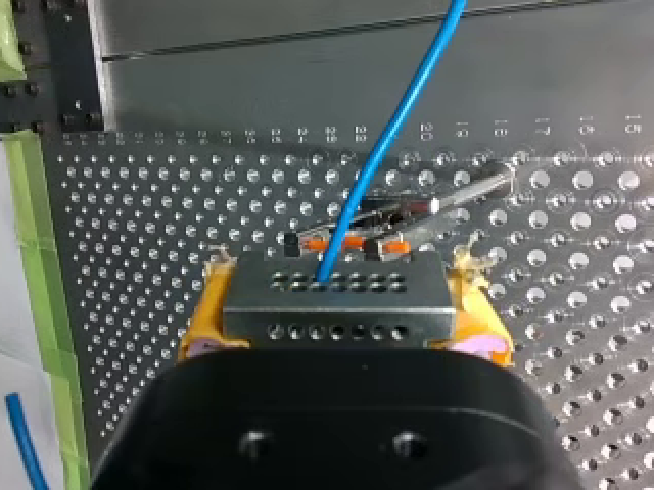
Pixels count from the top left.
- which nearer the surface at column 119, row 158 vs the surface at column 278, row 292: the surface at column 278, row 292
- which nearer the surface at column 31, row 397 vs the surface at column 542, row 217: the surface at column 542, row 217
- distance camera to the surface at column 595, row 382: 31 centimetres
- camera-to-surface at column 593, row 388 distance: 31 centimetres
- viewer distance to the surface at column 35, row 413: 61 centimetres
